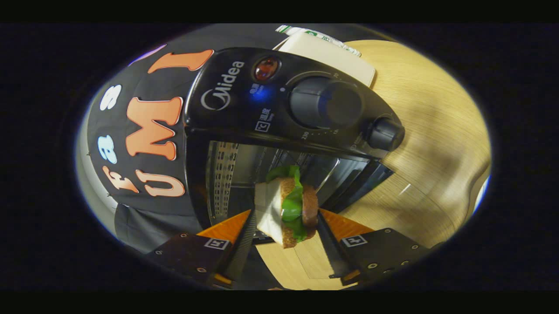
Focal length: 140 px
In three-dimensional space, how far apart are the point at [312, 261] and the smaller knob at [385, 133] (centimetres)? 29.5 centimetres
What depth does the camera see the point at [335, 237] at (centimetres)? 8.1 centimetres
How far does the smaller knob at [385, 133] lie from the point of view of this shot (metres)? 0.084 metres
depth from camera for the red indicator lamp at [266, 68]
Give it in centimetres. 5.5 centimetres
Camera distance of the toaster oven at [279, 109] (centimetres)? 6.9 centimetres
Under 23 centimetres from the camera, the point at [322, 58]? yep
